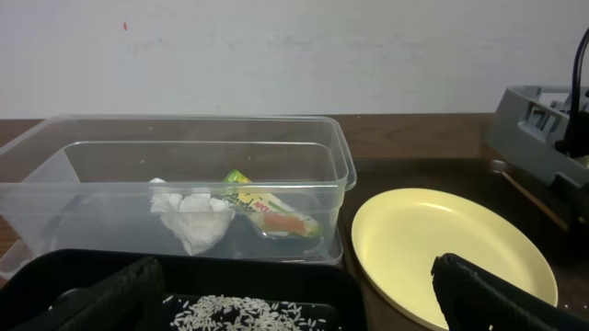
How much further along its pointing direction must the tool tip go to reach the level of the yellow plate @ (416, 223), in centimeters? 21.1 centimeters
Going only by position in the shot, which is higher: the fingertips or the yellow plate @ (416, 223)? The yellow plate @ (416, 223)
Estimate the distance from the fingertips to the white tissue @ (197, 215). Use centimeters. 18.3 centimeters
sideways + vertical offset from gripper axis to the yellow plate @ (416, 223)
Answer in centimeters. Right by 13.9 centimeters, then down by 14.0 centimeters
